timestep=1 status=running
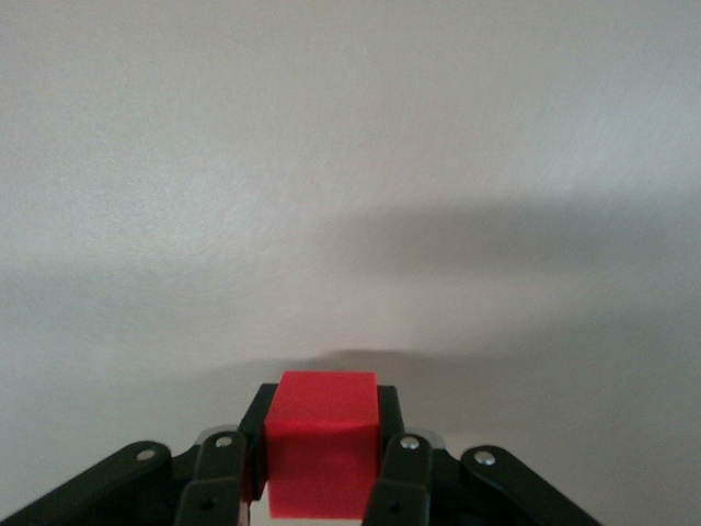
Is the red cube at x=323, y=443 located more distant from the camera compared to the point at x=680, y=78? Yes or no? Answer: No.
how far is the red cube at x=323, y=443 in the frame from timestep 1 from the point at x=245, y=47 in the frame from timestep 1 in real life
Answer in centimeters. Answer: About 16.5cm.
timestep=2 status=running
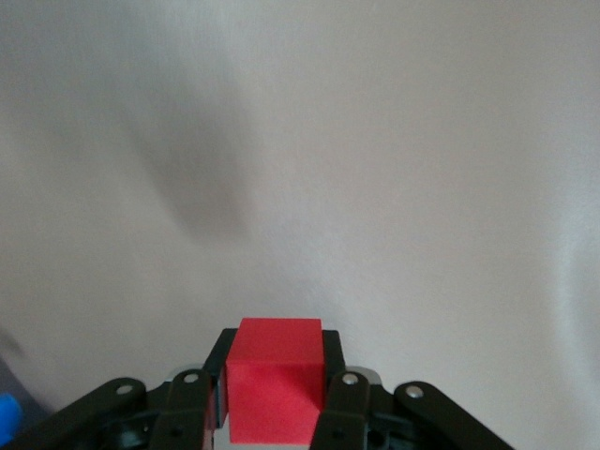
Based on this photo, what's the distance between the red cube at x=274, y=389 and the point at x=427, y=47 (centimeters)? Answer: About 23.1cm.
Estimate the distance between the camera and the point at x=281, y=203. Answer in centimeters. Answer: About 25.4cm.
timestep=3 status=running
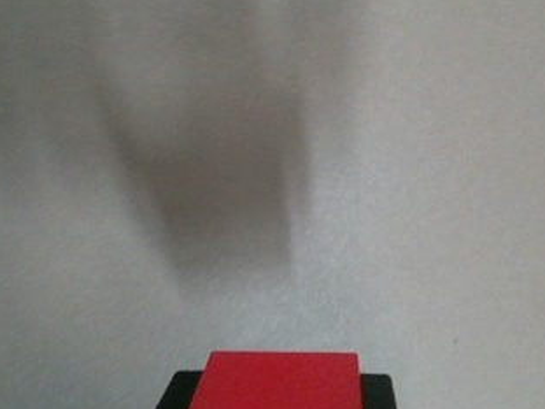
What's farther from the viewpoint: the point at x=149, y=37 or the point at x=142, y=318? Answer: The point at x=142, y=318.
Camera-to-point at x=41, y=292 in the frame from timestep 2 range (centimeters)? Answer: About 23.9cm.
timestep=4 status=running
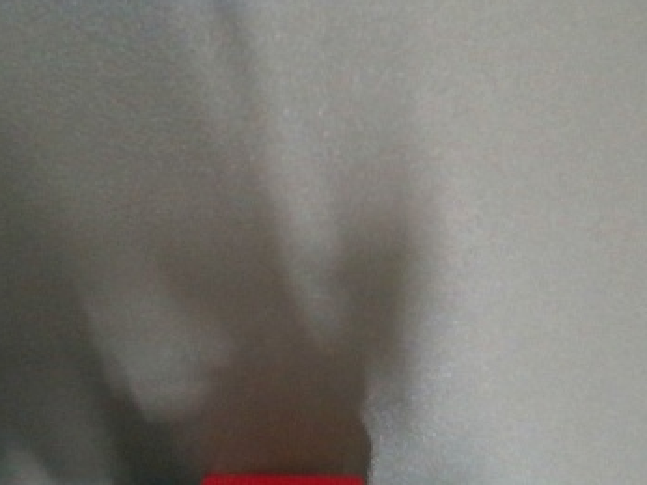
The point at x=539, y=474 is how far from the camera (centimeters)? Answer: About 17.1cm.
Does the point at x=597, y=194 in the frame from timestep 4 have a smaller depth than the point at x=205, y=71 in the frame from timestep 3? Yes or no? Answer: Yes.
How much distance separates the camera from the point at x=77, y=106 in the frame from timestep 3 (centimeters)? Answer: About 19.5cm.
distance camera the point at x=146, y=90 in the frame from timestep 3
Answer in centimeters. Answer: About 19.5cm.
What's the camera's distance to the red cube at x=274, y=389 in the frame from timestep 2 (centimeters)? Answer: About 13.5cm.
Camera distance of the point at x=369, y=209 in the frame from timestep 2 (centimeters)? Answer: About 26.6cm.
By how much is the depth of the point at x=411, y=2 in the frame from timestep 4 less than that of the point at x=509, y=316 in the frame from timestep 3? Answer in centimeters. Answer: 9.4cm.
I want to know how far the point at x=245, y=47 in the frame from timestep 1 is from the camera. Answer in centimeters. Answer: About 18.5cm.
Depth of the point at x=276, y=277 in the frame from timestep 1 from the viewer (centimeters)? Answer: About 19.7cm.
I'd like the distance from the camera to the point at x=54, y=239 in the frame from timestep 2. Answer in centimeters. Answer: About 23.3cm.
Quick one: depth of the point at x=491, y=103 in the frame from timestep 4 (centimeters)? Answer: About 14.7cm.
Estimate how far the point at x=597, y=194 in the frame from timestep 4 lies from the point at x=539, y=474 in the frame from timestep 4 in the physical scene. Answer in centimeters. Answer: About 6.9cm.
